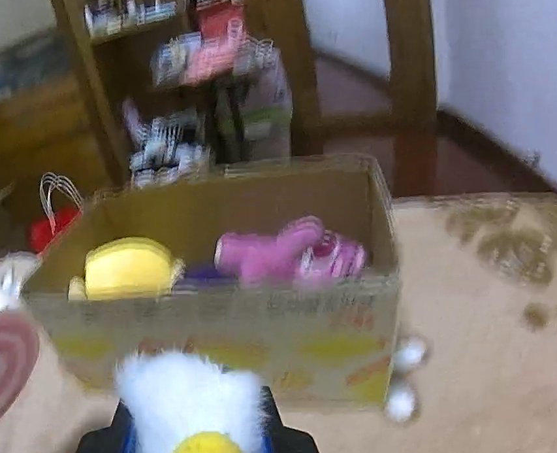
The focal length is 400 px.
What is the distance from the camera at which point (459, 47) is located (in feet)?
5.578

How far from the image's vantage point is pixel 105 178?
1.387 m

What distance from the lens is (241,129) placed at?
1.323 meters

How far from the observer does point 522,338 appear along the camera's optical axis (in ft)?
0.876

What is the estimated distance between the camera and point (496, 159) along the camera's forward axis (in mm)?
1604

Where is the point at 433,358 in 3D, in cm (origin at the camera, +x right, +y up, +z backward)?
(11.8, -9.0, -27.1)

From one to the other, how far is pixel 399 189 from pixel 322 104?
0.788 metres

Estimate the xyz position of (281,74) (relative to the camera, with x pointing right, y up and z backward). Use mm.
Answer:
(33, 591, -1494)

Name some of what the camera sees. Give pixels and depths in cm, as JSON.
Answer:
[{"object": "box", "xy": [231, 333], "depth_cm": 21.9}, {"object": "yellow pompom", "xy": [198, 450], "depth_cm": 7.8}]

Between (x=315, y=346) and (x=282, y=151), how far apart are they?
4.818 feet

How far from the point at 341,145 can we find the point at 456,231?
1.530m

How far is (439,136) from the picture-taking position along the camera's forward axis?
1.943 meters

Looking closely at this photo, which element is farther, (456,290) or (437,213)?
(437,213)

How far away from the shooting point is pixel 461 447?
0.208m

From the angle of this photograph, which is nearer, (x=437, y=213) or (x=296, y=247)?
(x=296, y=247)

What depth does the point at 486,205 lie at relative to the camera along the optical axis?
44.2cm

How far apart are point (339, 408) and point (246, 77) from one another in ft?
3.523
